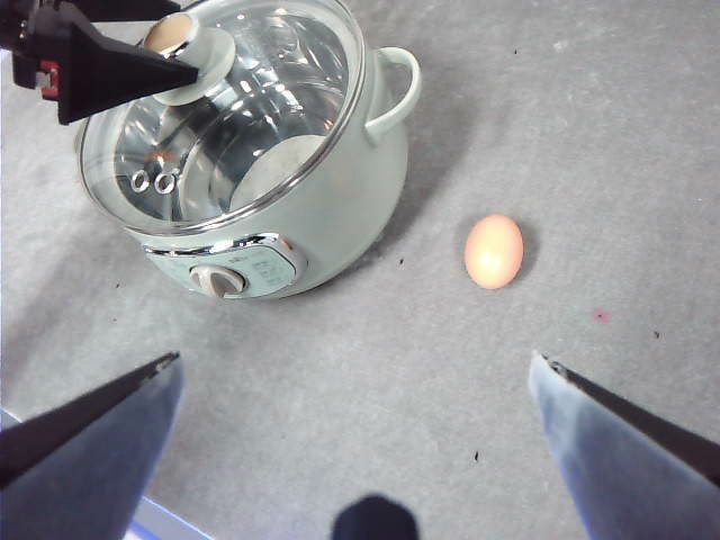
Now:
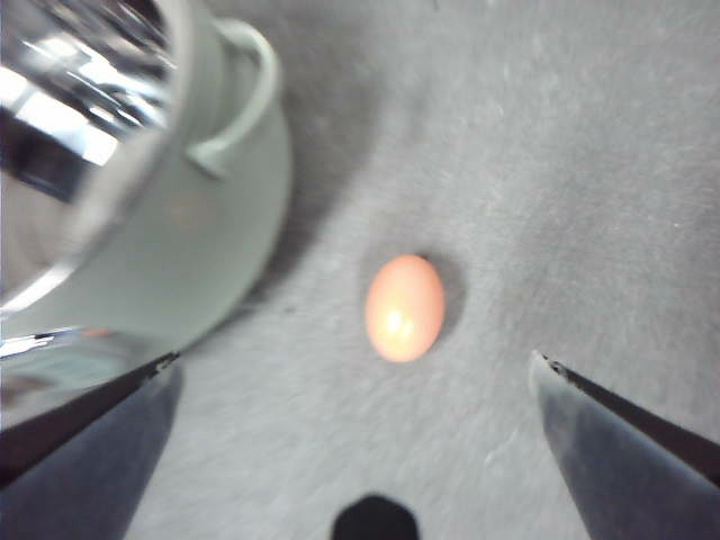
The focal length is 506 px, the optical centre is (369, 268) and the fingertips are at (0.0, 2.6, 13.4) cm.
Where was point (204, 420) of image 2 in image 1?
[337, 335]
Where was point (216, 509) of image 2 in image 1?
[347, 395]
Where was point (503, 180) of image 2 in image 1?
[567, 170]
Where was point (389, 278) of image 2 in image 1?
[483, 230]
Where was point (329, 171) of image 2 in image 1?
[432, 165]
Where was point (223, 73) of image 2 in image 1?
[380, 81]
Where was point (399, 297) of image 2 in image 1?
[490, 242]
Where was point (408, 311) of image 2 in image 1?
[497, 252]
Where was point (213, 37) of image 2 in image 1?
[376, 57]
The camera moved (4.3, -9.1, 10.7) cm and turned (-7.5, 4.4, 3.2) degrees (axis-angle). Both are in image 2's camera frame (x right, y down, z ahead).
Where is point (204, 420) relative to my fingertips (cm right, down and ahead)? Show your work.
In image 1: (337, 335)
Lens distortion: small
With the camera's turn undone = (337, 335) rotated by (7.5, -4.4, -3.2) degrees = (300, 271)
Parallax in y = 271 - 420 = -149 px
Pixels from centre = 271 - 268 = 3 px
Depth = (focal length × move down - pixels from centre × move ahead) / parallax = (506 × (-9.1) - 3 × 10.7) / (-149) = (-4604.6 - 32.1) / (-149) = -4636.7 / (-149) = 31.1 cm
Right of the camera = (x - centre x) × depth / focal length = (204 - 369) × 31.1 / 506 = -10.1 cm
Down from the camera = (y - centre y) × depth / focal length = (420 - 268) × 31.1 / 506 = 9.3 cm
From the fingertips = (right, down, depth) - fingertips = (-10.1, 9.3, 31.1) - (0.0, 2.6, 13.4) = (-10.1, 6.7, 17.7) cm
If I closed now, would that point be between the fingertips? no
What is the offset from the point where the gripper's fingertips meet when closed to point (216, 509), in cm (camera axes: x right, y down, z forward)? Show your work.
In image 1: (347, 395)
Lens distortion: small
With the camera's turn undone = (347, 395) rotated by (7.5, -4.4, -3.2) degrees = (314, 329)
Parallax in y = 329 - 509 = -180 px
Pixels from centre = 329 - 268 = 61 px
Depth = (focal length × move down - pixels from centre × move ahead) / parallax = (506 × (-9.1) - 61 × 10.7) / (-180) = (-4604.6 - 652.7) / (-180) = -5257.3 / (-180) = 29.2 cm
Right of the camera ≈ -8.7 cm
Down from the camera ≈ 13.8 cm
From the fingertips = (right, down, depth) - fingertips = (-8.7, 13.8, 29.2) - (0.0, 2.6, 13.4) = (-8.7, 11.2, 15.8) cm
If I closed now, would that point be between the fingertips? no
